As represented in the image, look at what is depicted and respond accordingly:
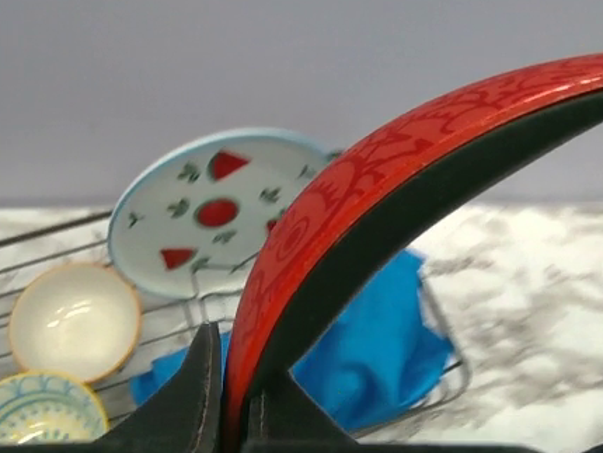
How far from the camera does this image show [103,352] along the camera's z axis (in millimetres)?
466

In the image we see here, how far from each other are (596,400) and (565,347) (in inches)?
2.27

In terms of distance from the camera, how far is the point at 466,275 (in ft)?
1.960

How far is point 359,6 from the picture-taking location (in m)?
0.422

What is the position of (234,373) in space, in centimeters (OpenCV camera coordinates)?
(-1.2, 2.7, 9.9)

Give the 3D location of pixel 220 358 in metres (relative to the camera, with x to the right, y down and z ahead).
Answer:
(-0.018, 0.029, 0.118)

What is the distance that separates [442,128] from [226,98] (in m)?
0.420

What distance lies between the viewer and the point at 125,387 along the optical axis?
1.617ft

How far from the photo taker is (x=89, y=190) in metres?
0.591

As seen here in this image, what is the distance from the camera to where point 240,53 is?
452 millimetres

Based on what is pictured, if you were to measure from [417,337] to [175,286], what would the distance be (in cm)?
22.9

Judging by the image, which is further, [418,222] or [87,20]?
[87,20]

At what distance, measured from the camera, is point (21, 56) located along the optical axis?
439 millimetres

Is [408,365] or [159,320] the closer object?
[408,365]

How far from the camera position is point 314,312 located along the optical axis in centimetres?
9.6

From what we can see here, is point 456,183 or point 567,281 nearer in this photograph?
point 456,183

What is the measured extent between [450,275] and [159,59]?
36.3 centimetres

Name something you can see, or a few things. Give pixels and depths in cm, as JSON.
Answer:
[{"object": "cream bowl", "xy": [76, 320], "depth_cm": 49.0}, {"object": "patterned plate", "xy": [216, 208], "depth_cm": 47.1}, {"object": "small blue-rimmed plate", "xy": [27, 410], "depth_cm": 42.1}]
